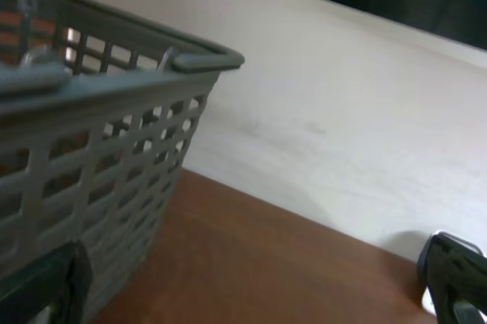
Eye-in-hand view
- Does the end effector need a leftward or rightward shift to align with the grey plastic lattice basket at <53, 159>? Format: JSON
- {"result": "left"}
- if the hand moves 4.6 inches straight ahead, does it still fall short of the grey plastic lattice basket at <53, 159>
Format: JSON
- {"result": false}
